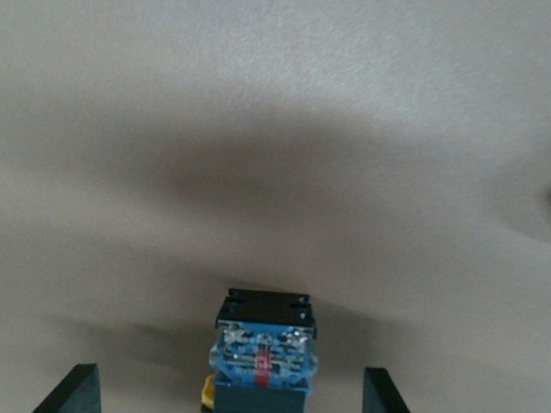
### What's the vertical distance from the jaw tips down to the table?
0.020 metres.

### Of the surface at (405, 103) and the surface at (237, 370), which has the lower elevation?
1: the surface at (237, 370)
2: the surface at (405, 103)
2

